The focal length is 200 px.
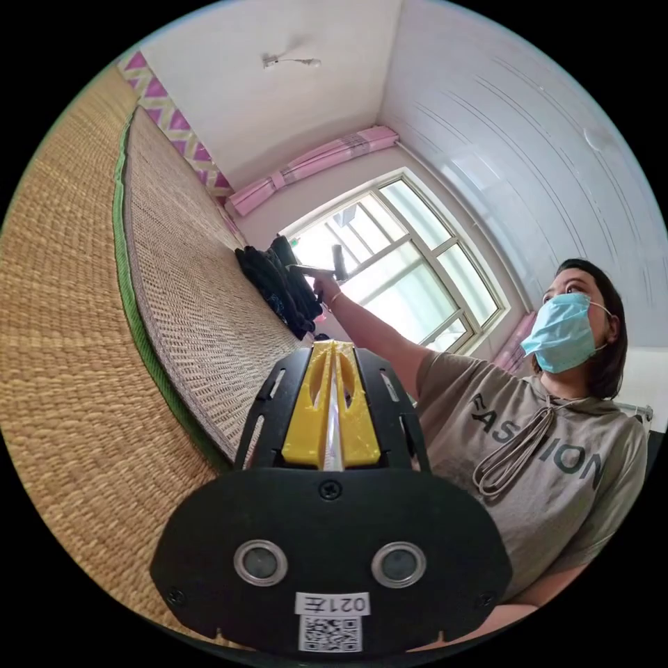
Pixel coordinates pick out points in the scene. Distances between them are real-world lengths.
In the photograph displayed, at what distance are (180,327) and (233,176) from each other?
230.8 cm

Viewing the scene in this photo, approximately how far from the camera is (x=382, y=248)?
6.748 feet

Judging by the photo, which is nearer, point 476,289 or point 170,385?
point 170,385

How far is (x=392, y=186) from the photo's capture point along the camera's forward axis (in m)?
2.03

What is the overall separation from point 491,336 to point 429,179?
2.10 meters

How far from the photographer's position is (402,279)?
2081mm

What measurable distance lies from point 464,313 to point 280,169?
2663 mm

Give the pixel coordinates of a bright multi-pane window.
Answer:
(396,264)

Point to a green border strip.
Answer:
(132, 306)

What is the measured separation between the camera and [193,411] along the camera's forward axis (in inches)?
4.82

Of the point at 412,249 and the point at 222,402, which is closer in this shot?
the point at 222,402

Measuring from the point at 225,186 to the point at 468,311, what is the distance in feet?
10.24

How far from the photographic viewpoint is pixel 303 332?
0.83m

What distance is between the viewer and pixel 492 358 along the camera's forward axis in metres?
1.97

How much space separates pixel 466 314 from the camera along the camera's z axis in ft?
6.80

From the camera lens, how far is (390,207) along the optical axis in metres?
1.97

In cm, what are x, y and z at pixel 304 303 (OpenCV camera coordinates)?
(-14.1, -14.6, 81.4)

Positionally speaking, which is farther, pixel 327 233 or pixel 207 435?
pixel 327 233

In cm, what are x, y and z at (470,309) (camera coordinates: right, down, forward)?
(162.3, -35.4, 206.2)
